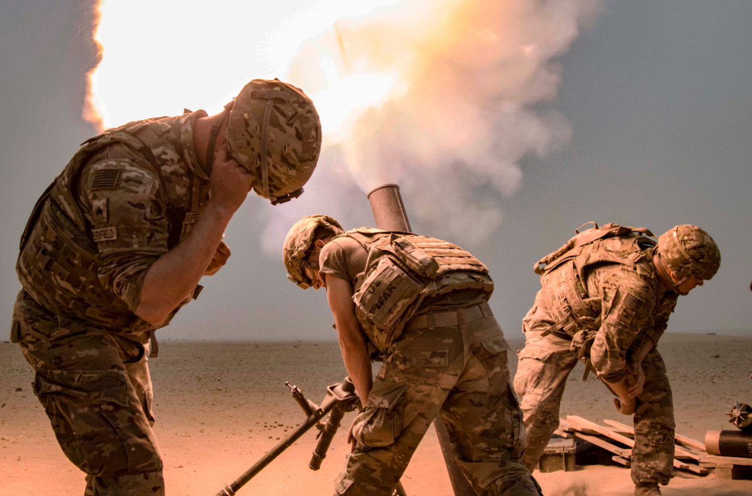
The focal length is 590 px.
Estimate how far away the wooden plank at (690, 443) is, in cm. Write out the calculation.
Endpoints: (674, 437), (705, 448)
Real span: about 31.8 cm
Apparent span = sqrt((705 - 674)^2 + (448 - 437)^2) = 33 px
Distance from the camera = focal length * real span / apparent span = 590 * 31.8 / 33 = 568.5 cm
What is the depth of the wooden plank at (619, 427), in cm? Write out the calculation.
Endpoints: (603, 420), (634, 432)
Real span: about 33.5 cm
Apparent span = sqrt((634 - 603)^2 + (432 - 420)^2) = 33 px
Distance from the camera = focal length * real span / apparent span = 590 * 33.5 / 33 = 598.9 cm
